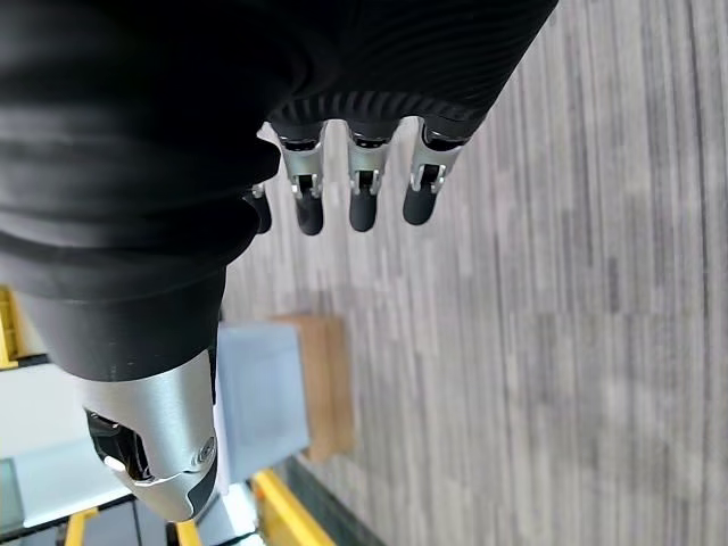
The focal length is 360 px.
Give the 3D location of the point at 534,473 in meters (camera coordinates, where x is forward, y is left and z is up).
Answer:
(0.637, -0.331, -0.324)

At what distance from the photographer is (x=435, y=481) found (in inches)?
33.36

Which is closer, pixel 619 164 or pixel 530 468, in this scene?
pixel 619 164

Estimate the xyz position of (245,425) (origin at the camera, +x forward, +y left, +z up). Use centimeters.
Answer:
(94.3, 26.6, -35.6)

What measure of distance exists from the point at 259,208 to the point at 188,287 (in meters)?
0.11

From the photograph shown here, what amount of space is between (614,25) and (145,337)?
634 millimetres

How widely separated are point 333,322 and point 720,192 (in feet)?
2.69

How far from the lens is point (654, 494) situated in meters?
0.49

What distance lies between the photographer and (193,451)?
0.09 metres

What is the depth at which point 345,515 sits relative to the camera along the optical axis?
3.988 feet

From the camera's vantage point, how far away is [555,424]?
590 mm

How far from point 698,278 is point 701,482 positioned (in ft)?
0.86

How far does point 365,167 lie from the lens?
0.510 ft

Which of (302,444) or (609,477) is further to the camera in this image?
(302,444)

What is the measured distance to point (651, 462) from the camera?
489 mm

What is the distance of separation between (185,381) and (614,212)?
0.57 m

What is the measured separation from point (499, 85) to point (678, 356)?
54.4 centimetres

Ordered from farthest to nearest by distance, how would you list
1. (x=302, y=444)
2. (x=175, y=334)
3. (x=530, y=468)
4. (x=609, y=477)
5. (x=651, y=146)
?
1. (x=302, y=444)
2. (x=530, y=468)
3. (x=609, y=477)
4. (x=651, y=146)
5. (x=175, y=334)

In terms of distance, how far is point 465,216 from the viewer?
26.04 inches

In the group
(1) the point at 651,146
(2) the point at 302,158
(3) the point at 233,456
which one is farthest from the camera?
(3) the point at 233,456

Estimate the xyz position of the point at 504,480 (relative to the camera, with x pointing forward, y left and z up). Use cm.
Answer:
(68.9, -30.1, -36.4)

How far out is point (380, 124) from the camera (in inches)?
4.78
